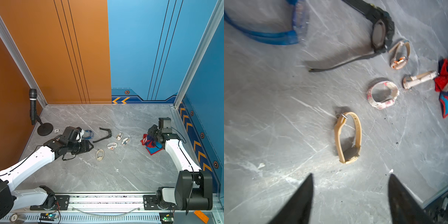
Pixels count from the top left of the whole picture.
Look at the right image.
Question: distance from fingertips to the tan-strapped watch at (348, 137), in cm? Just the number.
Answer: 13.0

